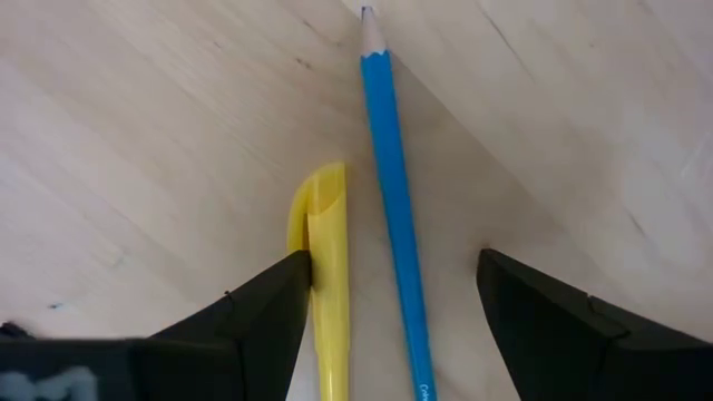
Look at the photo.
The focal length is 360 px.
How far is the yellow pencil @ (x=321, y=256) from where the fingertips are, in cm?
2.2
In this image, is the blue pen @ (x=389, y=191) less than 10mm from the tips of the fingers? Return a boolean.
false
